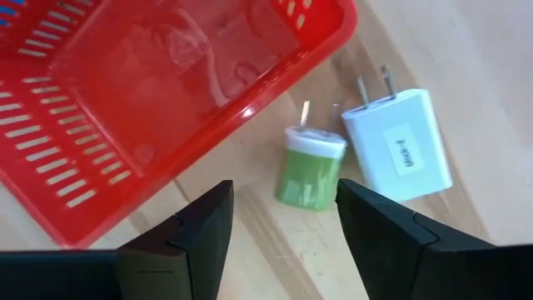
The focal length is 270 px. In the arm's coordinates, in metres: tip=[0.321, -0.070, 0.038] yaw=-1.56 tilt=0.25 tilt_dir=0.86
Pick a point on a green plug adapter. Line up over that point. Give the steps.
Green plug adapter: pixel (312, 172)
Spot straight below the gripper: (297, 176)
Gap right in the image ≈ 0.007 m
Gap up in the image ≈ 0.003 m
Image right, in the arm's axes = (cos(yaw), sin(yaw)) = (cos(-1.56), sin(-1.56)) = (0.011, -1.000)
Image up, in the arm's axes = (-sin(yaw), cos(yaw)) = (1.000, 0.011)
Move = gap right × image right + gap up × image up = 0.007 × (0.011, -1.000) + 0.003 × (1.000, 0.011) = (0.003, -0.007) m
New position = tip + move = (0.321, -0.070) + (0.003, -0.007) = (0.324, -0.077) m
Length of the move = √(0.003² + (-0.007)²) = 0.008 m
Lined up before the move (within 0.02 m)? 0.008 < 0.02, so yes
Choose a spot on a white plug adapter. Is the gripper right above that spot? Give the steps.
White plug adapter: pixel (399, 144)
Spot straight below the gripper: (297, 176)
Gap right in the image ≈ 0.047 m
Gap up in the image ≈ 0.017 m
Image right, in the arm's axes = (cos(yaw), sin(yaw)) = (cos(-1.56), sin(-1.56)) = (0.011, -1.000)
Image up, in the arm's axes = (-sin(yaw), cos(yaw)) = (1.000, 0.011)
Move = gap right × image right + gap up × image up = 0.047 × (0.011, -1.000) + 0.017 × (1.000, 0.011) = (0.018, -0.047) m
New position = tip + move = (0.321, -0.070) + (0.018, -0.047) = (0.339, -0.117) m
Length of the move = √(0.018² + (-0.047)²) = 0.050 m
Lined up (within 0.02 m)? 0.050 ≥ 0.02, so no
